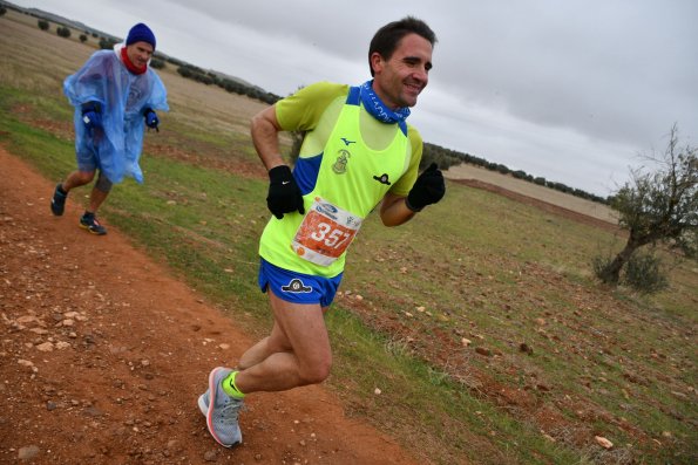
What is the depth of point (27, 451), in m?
2.520
